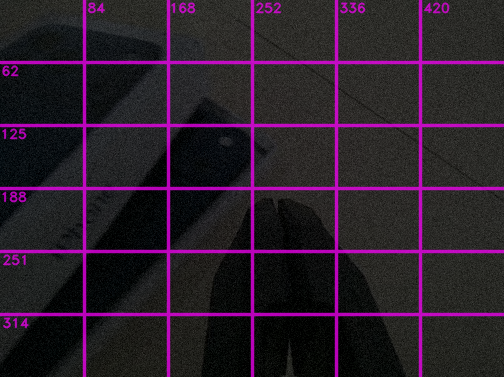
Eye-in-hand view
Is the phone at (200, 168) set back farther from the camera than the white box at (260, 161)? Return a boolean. False
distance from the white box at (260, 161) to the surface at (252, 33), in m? Straight line: 0.155 meters.
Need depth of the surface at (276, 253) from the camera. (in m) 0.068 meters or so.
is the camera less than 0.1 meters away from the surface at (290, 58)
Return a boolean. False
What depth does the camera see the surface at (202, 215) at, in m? Estimated at 0.152 meters.
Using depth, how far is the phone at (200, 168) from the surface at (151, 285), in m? roughly 0.058 meters
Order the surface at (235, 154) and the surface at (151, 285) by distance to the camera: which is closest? Going with the surface at (151, 285).
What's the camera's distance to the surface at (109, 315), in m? Around 0.123 meters.
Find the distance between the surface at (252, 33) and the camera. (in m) 0.274 meters, roughly.
